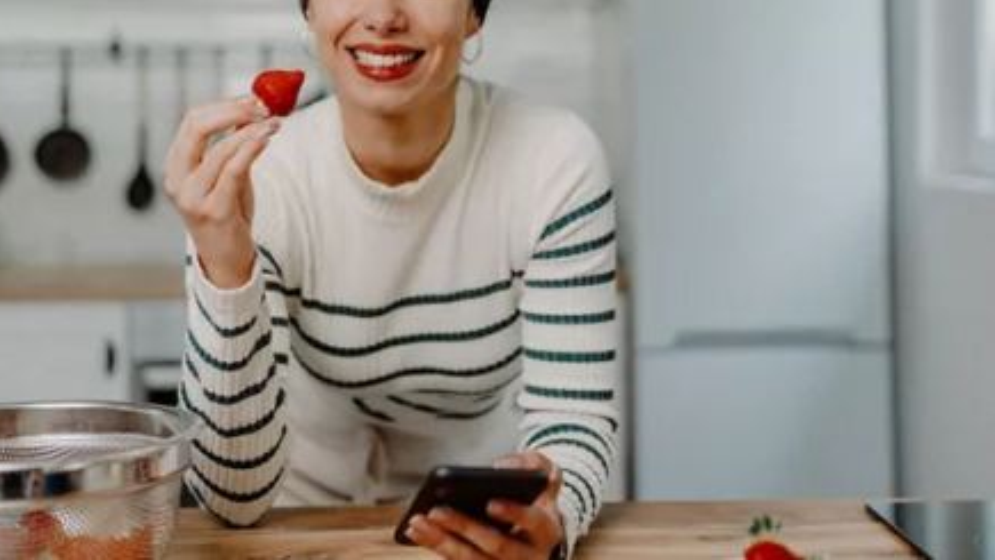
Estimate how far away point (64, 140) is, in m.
3.572
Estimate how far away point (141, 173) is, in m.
3.582
